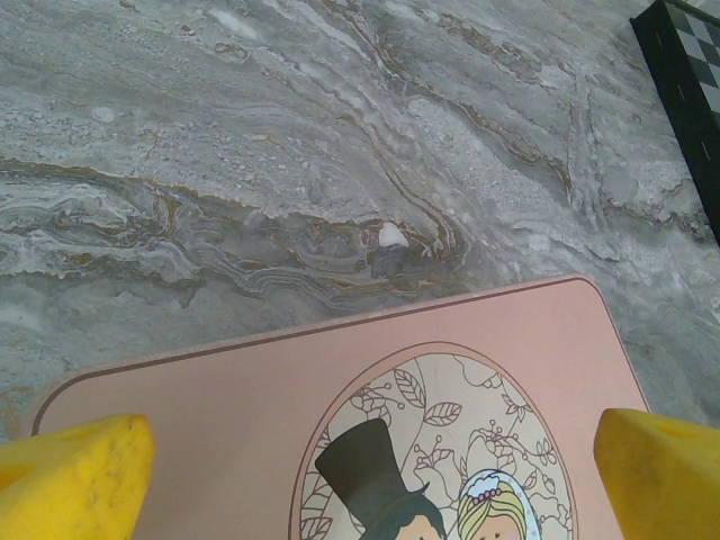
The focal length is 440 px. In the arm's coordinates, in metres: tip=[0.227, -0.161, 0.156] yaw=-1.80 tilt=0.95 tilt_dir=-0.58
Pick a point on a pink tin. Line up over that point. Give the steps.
Pink tin: at (226, 394)
Going straight down, the gripper lands at: (295, 447)
Offset right in the picture ≈ -0.024 m
Offset up in the picture ≈ 0.015 m
Picture right, in the arm's axes = (cos(yaw), sin(yaw)) = (cos(-1.80), sin(-1.80)) = (-0.227, -0.974)
Picture up, in the arm's axes = (-sin(yaw), cos(yaw)) = (0.974, -0.227)
Move = offset right × picture right + offset up × picture up = -0.024 × (-0.227, -0.974) + 0.015 × (0.974, -0.227) = (0.020, 0.020) m
New position = tip + move = (0.227, -0.161) + (0.020, 0.020) = (0.247, -0.141) m
Length of the move = √(0.020² + 0.020²) = 0.028 m
Lined up to begin with (within 0.02 m)? 0.028 ≥ 0.02, so no
